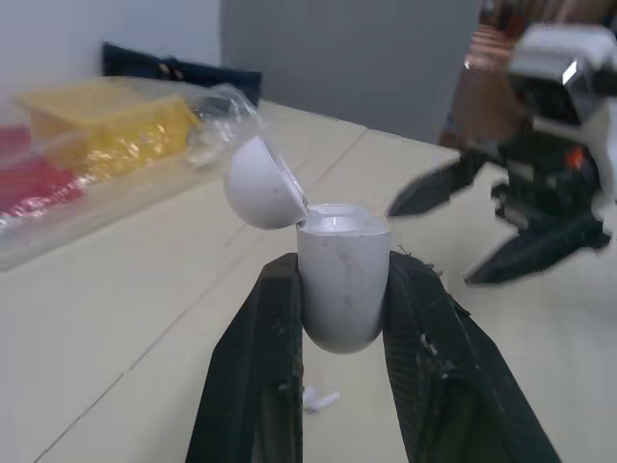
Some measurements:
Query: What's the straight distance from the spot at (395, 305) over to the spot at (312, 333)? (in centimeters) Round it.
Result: Approximately 2 cm.
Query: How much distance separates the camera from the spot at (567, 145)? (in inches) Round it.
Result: 8 in.
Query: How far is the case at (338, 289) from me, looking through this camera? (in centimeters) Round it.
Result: Close to 8 cm.
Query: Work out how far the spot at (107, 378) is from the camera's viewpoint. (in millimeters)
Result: 239 mm.
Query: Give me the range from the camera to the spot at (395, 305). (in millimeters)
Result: 78 mm or so.
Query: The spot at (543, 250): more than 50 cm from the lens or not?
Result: no
